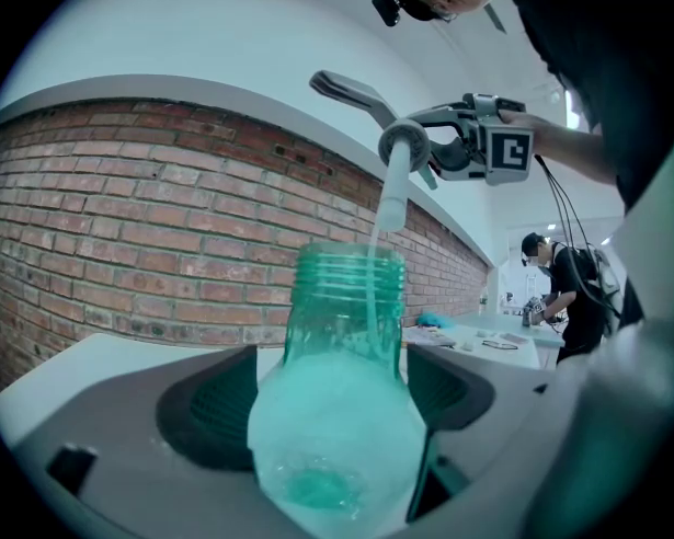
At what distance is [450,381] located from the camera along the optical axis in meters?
0.068

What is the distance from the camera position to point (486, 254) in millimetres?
1518

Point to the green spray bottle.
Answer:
[343, 347]

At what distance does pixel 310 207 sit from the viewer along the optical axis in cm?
52.5

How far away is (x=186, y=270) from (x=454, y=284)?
164.2cm

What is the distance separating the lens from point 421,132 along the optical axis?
0.149 m

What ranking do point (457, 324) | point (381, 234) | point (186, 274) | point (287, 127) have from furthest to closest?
point (457, 324) → point (381, 234) → point (287, 127) → point (186, 274)

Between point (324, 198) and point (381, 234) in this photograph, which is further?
point (381, 234)

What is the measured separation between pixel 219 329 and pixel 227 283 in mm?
126

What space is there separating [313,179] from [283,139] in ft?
0.584

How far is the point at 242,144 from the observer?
394mm

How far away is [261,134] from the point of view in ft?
1.379

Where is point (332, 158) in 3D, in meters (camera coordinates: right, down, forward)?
(-0.017, -0.434, 0.571)

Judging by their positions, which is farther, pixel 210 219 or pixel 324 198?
pixel 324 198

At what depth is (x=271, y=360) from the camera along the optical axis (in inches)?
14.88

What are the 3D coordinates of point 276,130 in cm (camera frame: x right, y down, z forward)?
(-20.6, -47.5, 44.7)

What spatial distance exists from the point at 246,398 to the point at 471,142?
1.194 feet

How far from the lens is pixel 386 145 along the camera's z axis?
0.594 ft
